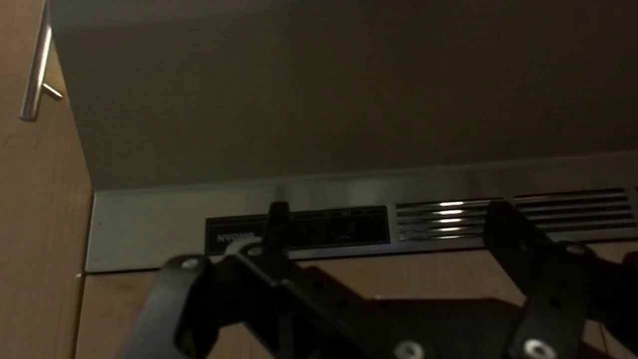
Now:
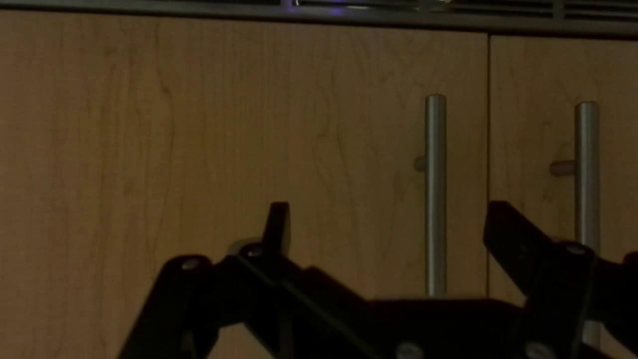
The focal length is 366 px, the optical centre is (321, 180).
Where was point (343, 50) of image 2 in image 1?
[447, 274]
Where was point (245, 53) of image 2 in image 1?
[363, 286]
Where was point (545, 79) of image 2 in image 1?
out of view
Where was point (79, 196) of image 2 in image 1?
out of view
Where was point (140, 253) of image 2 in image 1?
out of view
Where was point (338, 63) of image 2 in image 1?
[445, 286]
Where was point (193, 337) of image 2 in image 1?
on the gripper
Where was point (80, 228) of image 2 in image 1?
out of view
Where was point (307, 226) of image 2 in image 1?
out of view
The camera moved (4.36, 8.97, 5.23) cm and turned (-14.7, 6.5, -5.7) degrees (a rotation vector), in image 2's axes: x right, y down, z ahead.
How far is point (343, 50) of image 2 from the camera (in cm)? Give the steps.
In image 1: (447, 274)
Lens distortion: small
Corrected for the turn = (447, 274) rotated by (14.7, -6.5, 5.7) degrees = (394, 186)
Disparity in y = 186 - 50 = 136 px
Pixels from centre = 186 - 180 = 6 px
Depth = (focal length × move down - pixels from centre × move ahead) / disparity = (366 × 8.97 - 6 × 5.23) / 136 = (3283.02 - 31.38) / 136 = 3251.64 / 136 = 23.9 cm
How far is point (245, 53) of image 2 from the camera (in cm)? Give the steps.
In image 1: (363, 286)
Lens distortion: small
Corrected for the turn = (363, 286) rotated by (14.7, -6.5, 5.7) degrees = (315, 190)
Disparity in y = 190 - 53 = 137 px
Pixels from centre = 190 - 180 = 10 px
Depth = (focal length × move down - pixels from centre × move ahead) / disparity = (366 × 8.97 - 10 × 5.23) / 137 = (3283.02 - 52.3) / 137 = 3230.72 / 137 = 23.6 cm
